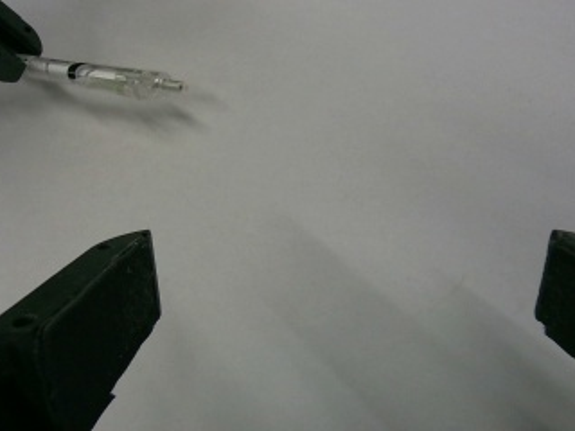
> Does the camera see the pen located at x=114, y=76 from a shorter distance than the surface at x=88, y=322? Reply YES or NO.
NO
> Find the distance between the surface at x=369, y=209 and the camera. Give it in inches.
5.8
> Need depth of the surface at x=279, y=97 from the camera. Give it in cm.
18.9
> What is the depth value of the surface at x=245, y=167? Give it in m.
0.172
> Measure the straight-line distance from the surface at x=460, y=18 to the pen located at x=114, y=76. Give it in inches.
6.8
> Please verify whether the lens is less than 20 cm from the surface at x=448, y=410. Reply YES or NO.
YES
